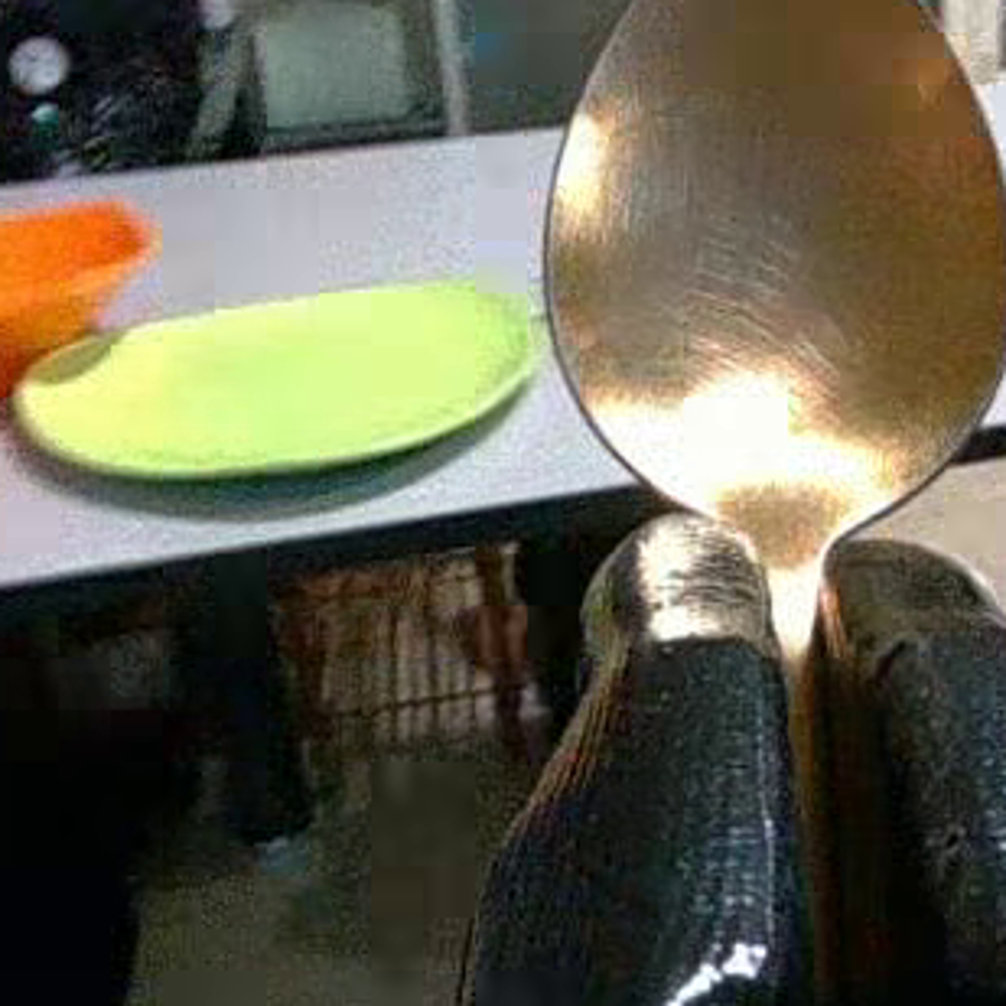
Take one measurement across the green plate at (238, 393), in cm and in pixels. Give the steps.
True span ≈ 20.0 cm
Endpoints: (25, 426), (530, 348)
Apparent span = √((530 − 25)² + (426 − 348)²) = 511 px
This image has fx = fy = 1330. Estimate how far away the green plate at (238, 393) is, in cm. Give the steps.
Depth = focal length × true span / apparent span = 1330 × 20.0 / 511 = 52.1 cm
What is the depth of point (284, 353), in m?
0.596
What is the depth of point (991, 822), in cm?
6.2
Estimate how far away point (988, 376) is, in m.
0.122
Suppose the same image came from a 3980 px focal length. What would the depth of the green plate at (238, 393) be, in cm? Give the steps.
Depth = focal length × true span / apparent span = 3980 × 20.0 / 511 = 155.8 cm
